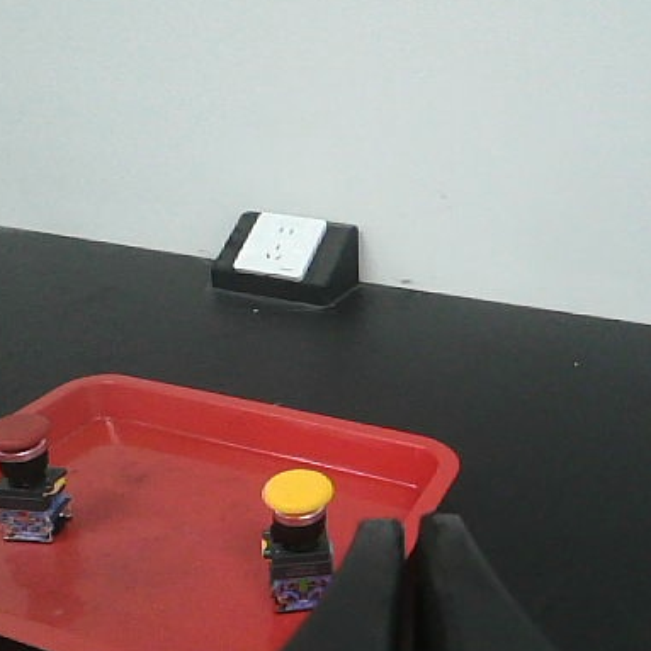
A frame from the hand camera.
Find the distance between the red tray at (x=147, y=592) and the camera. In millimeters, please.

It's 497 millimeters away.

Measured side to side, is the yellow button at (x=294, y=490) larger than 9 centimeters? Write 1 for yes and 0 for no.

0

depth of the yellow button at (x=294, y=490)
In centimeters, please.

46.3 centimeters.

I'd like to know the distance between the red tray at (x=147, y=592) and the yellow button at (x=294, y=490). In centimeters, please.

Best guess: 11.6 centimeters.

